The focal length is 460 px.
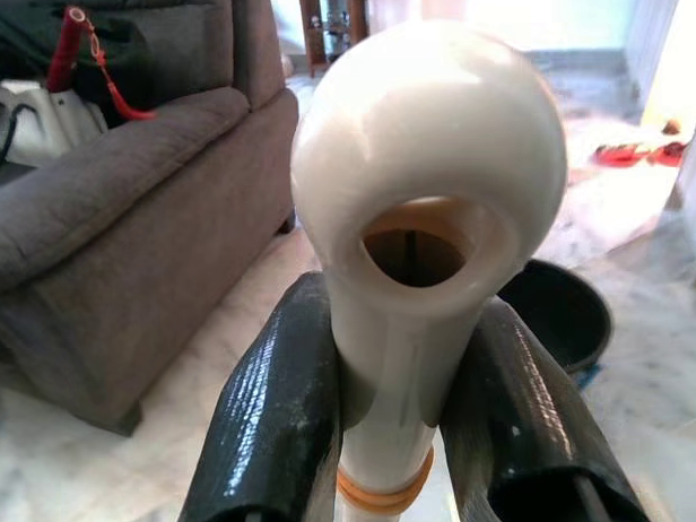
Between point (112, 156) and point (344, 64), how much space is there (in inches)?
35.96

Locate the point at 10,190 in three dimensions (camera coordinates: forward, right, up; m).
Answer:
(0.835, -0.608, 0.128)

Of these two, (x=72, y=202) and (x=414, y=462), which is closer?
(x=414, y=462)

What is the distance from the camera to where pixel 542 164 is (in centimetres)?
6.5

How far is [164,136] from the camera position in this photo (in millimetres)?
915

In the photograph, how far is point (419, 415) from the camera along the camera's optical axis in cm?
7.8

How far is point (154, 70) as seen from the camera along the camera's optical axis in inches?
39.62

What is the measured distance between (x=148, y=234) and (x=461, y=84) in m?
0.92

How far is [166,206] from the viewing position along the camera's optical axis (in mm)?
914

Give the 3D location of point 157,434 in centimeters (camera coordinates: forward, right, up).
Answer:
(101.5, -41.7, -37.9)

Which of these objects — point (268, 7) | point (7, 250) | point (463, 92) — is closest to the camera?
point (463, 92)

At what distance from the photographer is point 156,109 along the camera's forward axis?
3.283 ft

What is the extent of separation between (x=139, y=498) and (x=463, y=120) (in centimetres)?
106.1

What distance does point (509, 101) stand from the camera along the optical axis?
6.1 centimetres

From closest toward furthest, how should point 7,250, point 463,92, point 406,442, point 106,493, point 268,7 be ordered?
point 463,92
point 406,442
point 7,250
point 106,493
point 268,7

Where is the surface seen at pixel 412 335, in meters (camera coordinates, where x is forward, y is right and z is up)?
(0.062, 0.009, -0.010)

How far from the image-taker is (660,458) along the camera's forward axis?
85.7 cm

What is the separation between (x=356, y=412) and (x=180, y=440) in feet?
3.45

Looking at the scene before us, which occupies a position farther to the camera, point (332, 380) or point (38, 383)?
point (38, 383)

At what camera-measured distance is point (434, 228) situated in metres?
0.07

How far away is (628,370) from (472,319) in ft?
3.76

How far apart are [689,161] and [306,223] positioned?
5.520 ft

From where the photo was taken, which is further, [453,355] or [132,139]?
[132,139]
